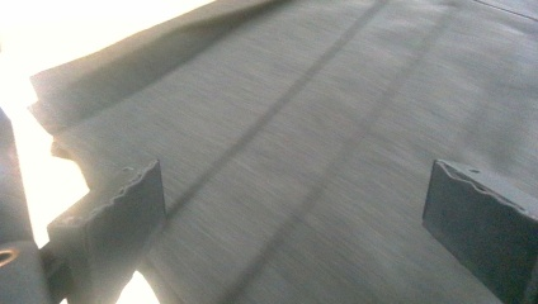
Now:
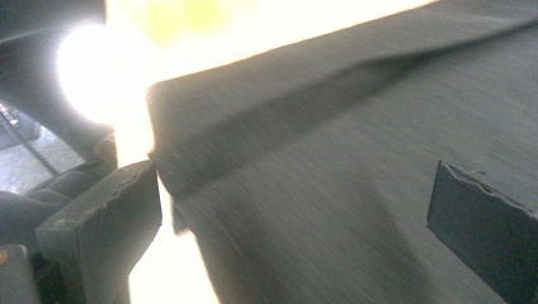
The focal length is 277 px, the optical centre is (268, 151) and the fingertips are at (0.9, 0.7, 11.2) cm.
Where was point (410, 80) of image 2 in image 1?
[225, 37]
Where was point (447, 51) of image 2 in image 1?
[249, 15]
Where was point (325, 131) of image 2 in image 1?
[166, 79]
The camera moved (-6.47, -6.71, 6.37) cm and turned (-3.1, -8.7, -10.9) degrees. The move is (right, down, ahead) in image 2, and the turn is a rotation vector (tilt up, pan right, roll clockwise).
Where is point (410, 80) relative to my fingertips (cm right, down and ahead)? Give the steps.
In image 1: (225, 37)
Lens distortion: small
Without the rotation = (225, 37) rotated by (3.1, 8.7, 10.9) degrees = (291, 18)
Shift in x = 291 - 410 = -119 px
Pixels from centre = 291 - 268 = 23 px
Depth = (focal length * move right - pixels from centre * move ahead) / shift = (277 * (-6.47) - 23 * 6.37) / (-119) = (-1792.19 - 146.51) / (-119) = -1938.7 / (-119) = 16.3 cm
Right of the camera = (x - centre x) * depth / focal length = (410 - 268) * 16.3 / 277 = 8.4 cm
Down from the camera = (y - centre y) * depth / focal length = (80 - 151) * 16.3 / 277 = -4.2 cm
From the fingertips = (right, down, depth) - fingertips = (8.4, -4.2, 16.3) - (0.9, 0.7, 11.2) = (7.5, -4.9, 5.1) cm
Would closing now pinch that exact spot? no
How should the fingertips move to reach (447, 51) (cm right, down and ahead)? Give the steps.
In image 1: (249, 15)
Lens distortion: small
Without the rotation = (249, 15) rotated by (3.1, 8.7, 10.9) degrees = (320, -2)
Shift in x = 320 - 447 = -127 px
Pixels from centre = 320 - 268 = 52 px
Depth = (focal length * move right - pixels from centre * move ahead) / shift = (277 * (-6.47) - 52 * 6.37) / (-127) = (-1792.19 - 331.24) / (-127) = -2123.43 / (-127) = 16.7 cm
Right of the camera = (x - centre x) * depth / focal length = (447 - 268) * 16.7 / 277 = 10.8 cm
Down from the camera = (y - centre y) * depth / focal length = (51 - 151) * 16.7 / 277 = -6.0 cm
From the fingertips = (right, down, depth) - fingertips = (10.8, -6.0, 16.7) - (0.9, 0.7, 11.2) = (9.9, -6.7, 5.5) cm
Would closing now pinch that exact spot? no
